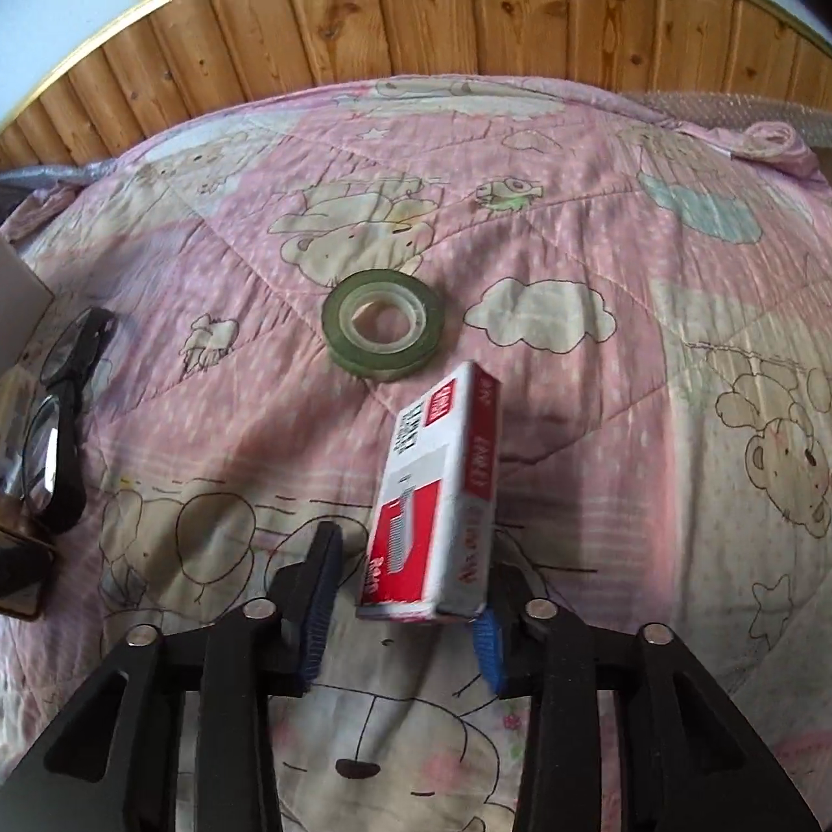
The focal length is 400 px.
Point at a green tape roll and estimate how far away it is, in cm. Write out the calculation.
Pixel: (366, 358)
Opposite edges: (322, 311), (440, 337)
Size in the image = sqrt((440 - 322)^2 + (337 - 311)^2) = 121 px
Actual size: about 4.8 cm
Depth = focal length * actual size / size in the image = 400 * 4.8 / 121 = 15.9 cm
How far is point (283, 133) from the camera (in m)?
0.304
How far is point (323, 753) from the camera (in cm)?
9.6
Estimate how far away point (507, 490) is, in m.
0.128
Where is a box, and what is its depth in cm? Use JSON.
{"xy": [427, 569], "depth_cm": 8.3}
